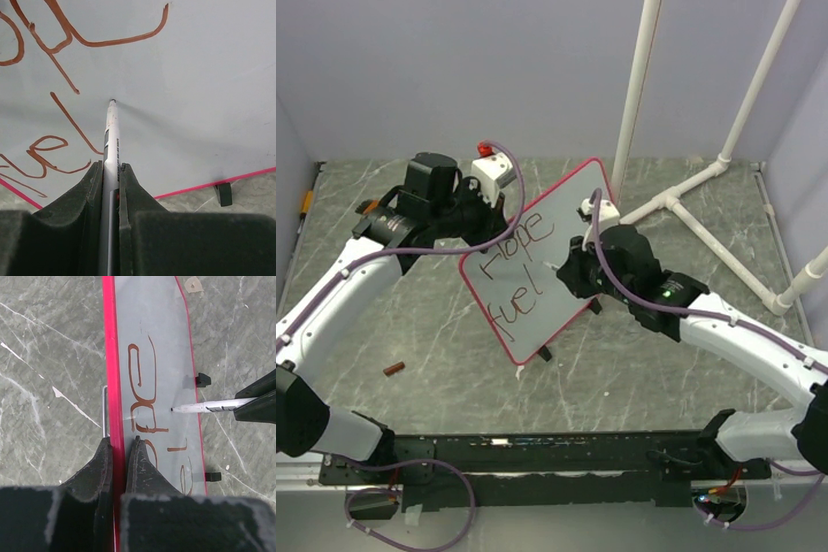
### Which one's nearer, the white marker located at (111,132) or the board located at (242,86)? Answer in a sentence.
Weighing the white marker located at (111,132) against the board located at (242,86) for camera distance, the nearer is the white marker.

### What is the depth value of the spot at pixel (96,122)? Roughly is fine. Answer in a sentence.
The distance from the camera to the spot at pixel (96,122) is 200 mm.

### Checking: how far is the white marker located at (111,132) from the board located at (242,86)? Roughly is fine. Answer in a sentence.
The segment joining the white marker located at (111,132) and the board located at (242,86) has a length of 106 mm.

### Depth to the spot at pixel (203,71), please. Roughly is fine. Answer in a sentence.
The spot at pixel (203,71) has a depth from the camera of 175 mm.

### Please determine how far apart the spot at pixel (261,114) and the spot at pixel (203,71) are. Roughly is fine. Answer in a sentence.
The spot at pixel (261,114) and the spot at pixel (203,71) sit about 76 mm from each other.

